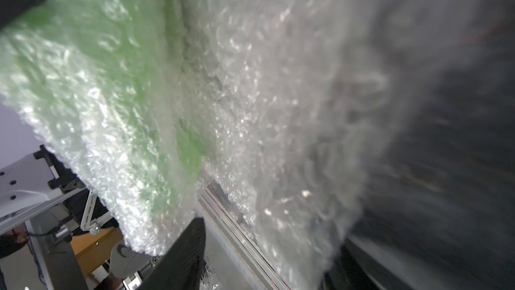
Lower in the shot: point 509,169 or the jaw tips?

The jaw tips.

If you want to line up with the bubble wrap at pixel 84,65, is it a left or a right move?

Left.

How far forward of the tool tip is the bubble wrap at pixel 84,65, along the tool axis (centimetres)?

0.8 centimetres.

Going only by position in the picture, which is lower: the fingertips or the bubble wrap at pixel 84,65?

The fingertips.

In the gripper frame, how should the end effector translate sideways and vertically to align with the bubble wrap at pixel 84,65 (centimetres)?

Left by 6.1 centimetres, then up by 7.1 centimetres.

